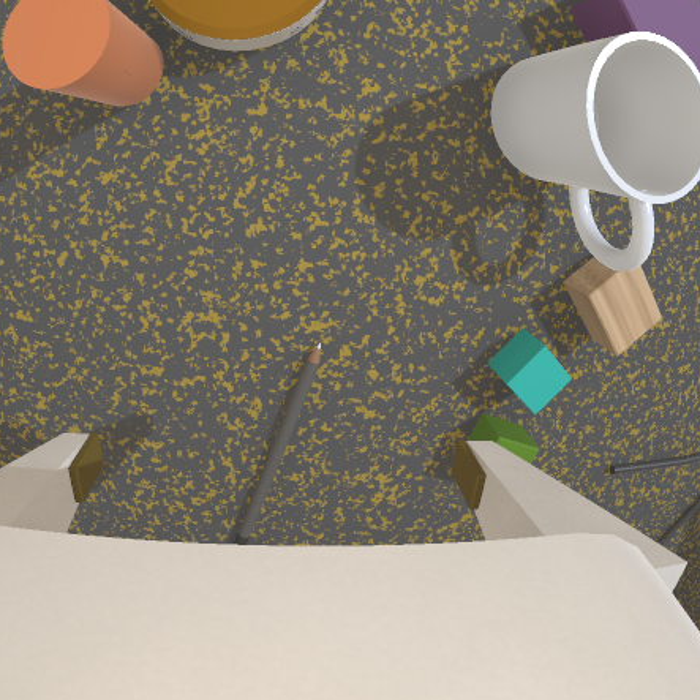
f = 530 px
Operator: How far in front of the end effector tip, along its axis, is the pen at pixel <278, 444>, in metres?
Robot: 0.139 metres along the approach axis.
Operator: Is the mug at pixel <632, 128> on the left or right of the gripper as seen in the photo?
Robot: Confirmed: right.
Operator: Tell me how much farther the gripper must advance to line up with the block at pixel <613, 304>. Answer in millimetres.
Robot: Approx. 119 millimetres.
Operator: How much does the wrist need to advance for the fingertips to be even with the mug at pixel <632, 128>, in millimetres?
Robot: Roughly 110 millimetres.
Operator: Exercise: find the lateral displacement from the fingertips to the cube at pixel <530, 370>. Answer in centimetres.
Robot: From here, 12.8 centimetres right.
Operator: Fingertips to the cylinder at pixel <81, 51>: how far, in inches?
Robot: The cylinder at pixel <81, 51> is 5.4 inches away.
